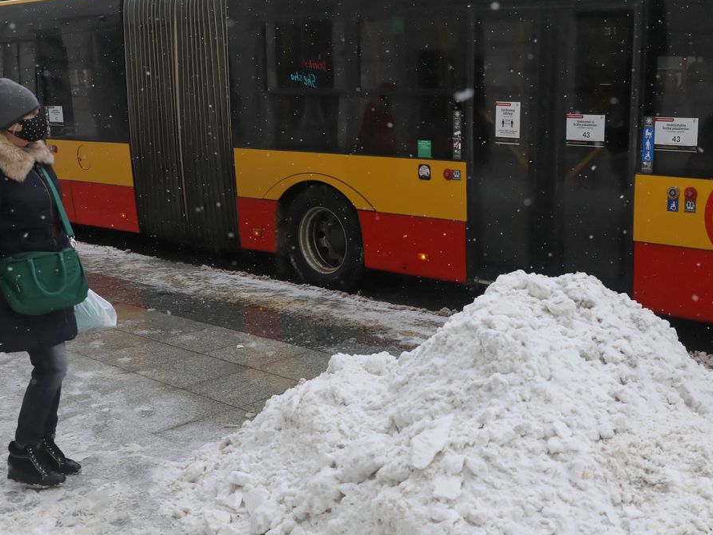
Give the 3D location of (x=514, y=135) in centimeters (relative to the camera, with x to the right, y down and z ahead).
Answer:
(133, -110, 818)

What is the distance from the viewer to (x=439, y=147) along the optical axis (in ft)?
28.5

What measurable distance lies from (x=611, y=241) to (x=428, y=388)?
3.56 meters

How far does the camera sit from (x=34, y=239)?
15.8 ft

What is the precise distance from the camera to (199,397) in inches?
254

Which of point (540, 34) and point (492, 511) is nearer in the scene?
point (492, 511)

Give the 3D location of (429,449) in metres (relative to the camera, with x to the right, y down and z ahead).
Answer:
(0.30, 0.76, 4.06)

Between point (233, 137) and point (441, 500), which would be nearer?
point (441, 500)

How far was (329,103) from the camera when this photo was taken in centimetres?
957

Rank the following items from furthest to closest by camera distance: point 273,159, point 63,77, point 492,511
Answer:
point 63,77 → point 273,159 → point 492,511

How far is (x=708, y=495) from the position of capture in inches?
154

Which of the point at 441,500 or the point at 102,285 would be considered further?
the point at 102,285

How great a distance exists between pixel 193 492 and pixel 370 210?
4.95m

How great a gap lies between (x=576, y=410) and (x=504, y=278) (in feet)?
3.92

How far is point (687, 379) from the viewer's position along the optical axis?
478 centimetres

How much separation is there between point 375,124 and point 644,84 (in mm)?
2753

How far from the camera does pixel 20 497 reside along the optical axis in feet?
16.2

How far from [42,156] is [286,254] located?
5694 mm

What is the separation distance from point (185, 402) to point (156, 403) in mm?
179

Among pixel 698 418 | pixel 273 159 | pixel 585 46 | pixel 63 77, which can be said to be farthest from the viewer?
pixel 63 77

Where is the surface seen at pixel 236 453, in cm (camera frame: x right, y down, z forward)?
(-60, 94, 501)

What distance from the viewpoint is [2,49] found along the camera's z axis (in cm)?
1341

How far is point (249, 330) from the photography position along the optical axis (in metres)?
8.36
